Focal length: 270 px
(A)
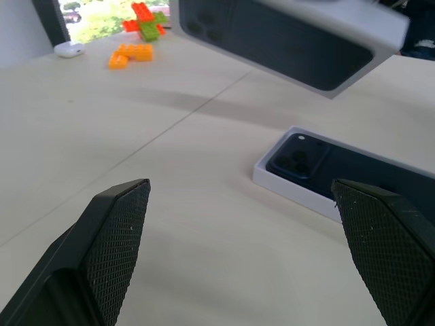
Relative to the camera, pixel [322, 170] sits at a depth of 0.245 metres.
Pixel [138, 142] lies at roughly 0.305 metres from the camera.
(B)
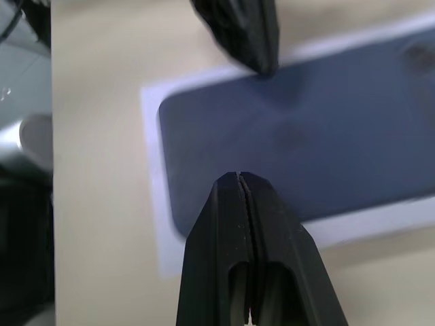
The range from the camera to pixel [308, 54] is 0.136 metres.
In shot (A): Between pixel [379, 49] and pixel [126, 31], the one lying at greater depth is pixel [126, 31].
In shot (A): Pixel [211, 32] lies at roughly 0.225 metres from the camera.
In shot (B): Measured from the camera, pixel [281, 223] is 0.066 metres away.
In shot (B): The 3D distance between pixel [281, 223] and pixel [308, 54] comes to 0.105 metres.
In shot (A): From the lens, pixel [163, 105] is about 0.368 metres away.
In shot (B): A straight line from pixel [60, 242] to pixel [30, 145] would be 0.208 metres long.
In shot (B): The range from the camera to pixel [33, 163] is 0.292 metres.
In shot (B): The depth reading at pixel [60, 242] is 0.138 metres.
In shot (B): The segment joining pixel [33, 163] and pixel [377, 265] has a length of 0.325 metres.
